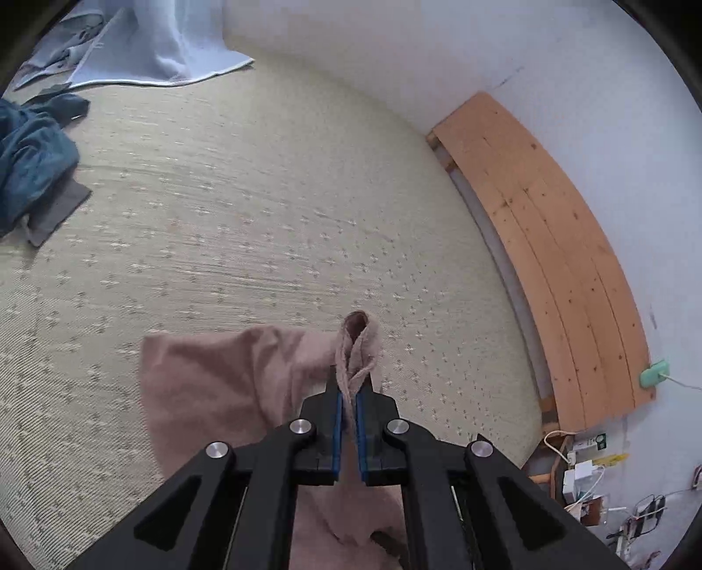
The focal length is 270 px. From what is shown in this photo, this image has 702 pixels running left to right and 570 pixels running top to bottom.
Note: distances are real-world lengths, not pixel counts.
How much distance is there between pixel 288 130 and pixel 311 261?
38.3 centimetres

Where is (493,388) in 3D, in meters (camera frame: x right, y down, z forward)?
(0.386, 0.226, 0.607)

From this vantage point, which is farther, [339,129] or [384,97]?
[384,97]

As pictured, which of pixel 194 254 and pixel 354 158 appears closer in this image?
pixel 194 254

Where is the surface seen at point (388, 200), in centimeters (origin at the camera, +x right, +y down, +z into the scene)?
(11.0, -26.6, 65.8)

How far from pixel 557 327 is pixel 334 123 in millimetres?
984

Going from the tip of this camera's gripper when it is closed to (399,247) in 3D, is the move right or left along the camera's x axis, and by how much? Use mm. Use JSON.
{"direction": "right", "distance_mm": 121}

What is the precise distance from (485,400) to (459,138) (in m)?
1.20

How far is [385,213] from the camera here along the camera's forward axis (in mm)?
616

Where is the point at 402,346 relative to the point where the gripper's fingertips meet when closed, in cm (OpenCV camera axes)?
(10.0, 4.2, 33.6)

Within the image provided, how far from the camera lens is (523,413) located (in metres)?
0.68

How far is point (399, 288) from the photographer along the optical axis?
52.8 cm

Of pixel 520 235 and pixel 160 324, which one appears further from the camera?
pixel 520 235

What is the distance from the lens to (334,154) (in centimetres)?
61.0

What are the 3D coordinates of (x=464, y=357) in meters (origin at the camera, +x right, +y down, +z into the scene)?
(0.276, 0.126, 0.575)

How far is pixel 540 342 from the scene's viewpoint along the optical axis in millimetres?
767

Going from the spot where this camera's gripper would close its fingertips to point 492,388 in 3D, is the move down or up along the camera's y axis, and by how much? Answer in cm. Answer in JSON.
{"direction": "down", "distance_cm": 18.9}

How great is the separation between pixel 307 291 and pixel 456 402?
0.37 meters

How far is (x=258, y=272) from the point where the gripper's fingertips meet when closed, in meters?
0.27

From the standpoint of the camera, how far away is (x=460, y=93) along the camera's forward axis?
3.218ft

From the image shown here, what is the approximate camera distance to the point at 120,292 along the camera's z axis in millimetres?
233

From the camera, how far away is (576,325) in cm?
64.7

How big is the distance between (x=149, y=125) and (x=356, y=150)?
0.55 meters

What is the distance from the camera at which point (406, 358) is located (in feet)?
1.51

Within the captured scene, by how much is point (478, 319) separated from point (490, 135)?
91.3 centimetres

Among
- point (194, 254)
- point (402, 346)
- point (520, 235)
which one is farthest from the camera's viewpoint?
point (520, 235)

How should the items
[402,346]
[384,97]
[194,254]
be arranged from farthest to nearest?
1. [384,97]
2. [402,346]
3. [194,254]
